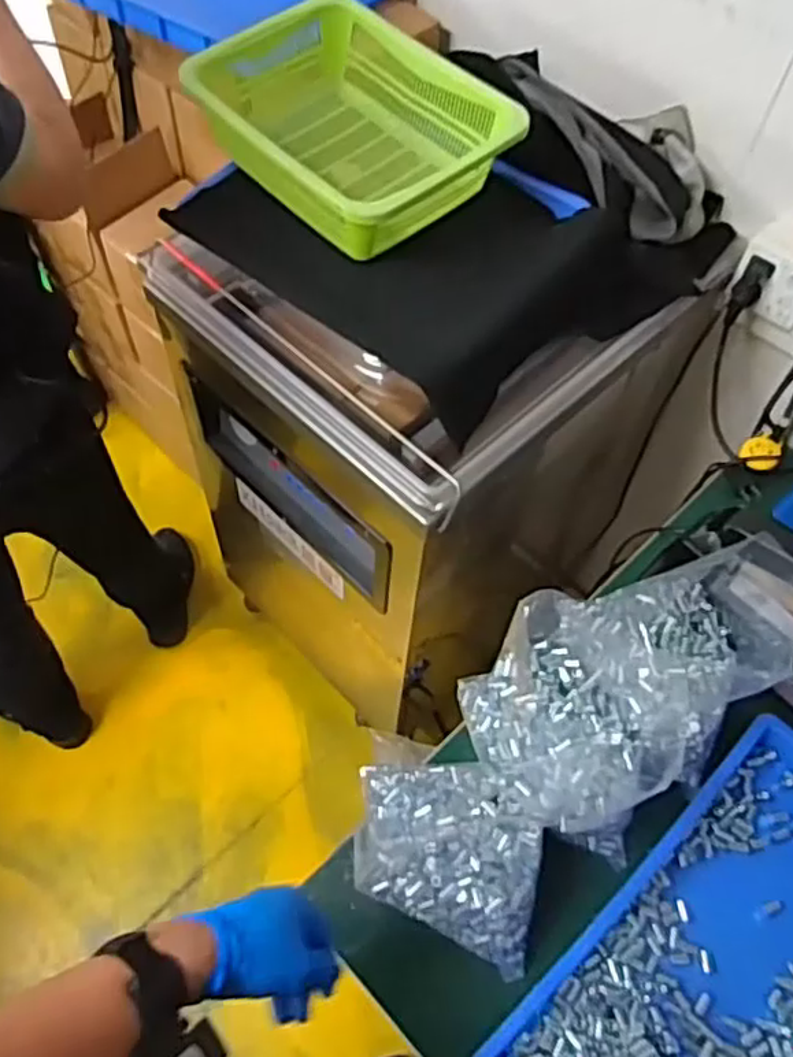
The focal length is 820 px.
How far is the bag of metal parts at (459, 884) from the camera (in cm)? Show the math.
Edges: (477, 762), (477, 957)
Actual size ≈ 17.0 cm
Apparent size = 957 - 762 = 195 px
Depth = focal length × actual size / apparent size = 820 × 17.0 / 195 = 71.5 cm
